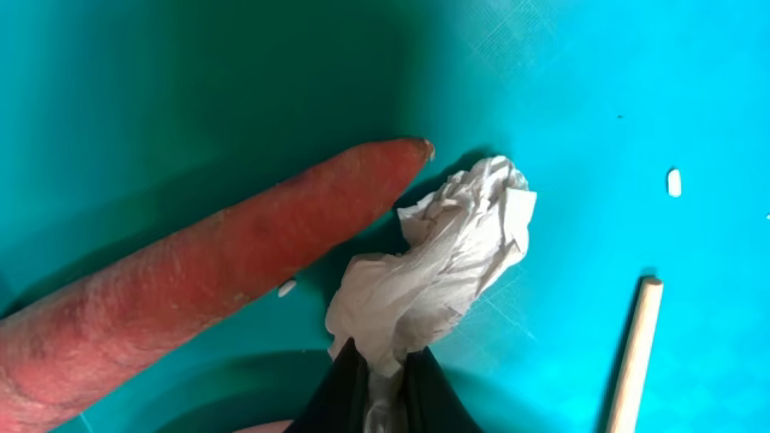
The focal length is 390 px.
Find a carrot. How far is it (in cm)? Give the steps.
Pixel: (206, 289)
Edges: (184, 228), (230, 314)
Apparent size = √((230 − 184)² + (314 − 228)²) = 98 px
Physical size ≈ 2.0 cm
Distance from the camera = focal length × physical size / apparent size = 390 × 2.0 / 98 = 8.0 cm
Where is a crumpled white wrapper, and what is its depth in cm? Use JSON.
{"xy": [445, 260], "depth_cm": 8.7}
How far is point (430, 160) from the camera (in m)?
0.086
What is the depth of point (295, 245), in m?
0.076
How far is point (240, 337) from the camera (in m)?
0.111
